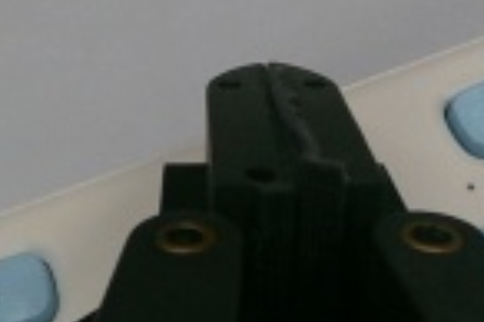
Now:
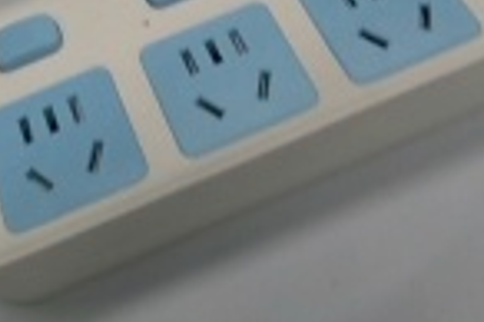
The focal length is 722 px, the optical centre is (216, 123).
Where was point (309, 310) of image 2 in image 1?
out of view
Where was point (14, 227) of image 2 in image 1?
out of view
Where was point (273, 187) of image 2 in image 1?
out of view
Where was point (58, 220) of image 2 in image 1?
out of view
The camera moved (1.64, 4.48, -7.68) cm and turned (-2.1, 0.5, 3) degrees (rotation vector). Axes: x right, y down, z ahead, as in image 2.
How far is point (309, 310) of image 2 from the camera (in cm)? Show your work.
Match in image 1: out of view, so can't triangulate
Depth by eye ≈ 16.9 cm
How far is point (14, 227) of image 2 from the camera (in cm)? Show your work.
Match in image 1: out of view, so can't triangulate
Depth by eye ≈ 15.8 cm
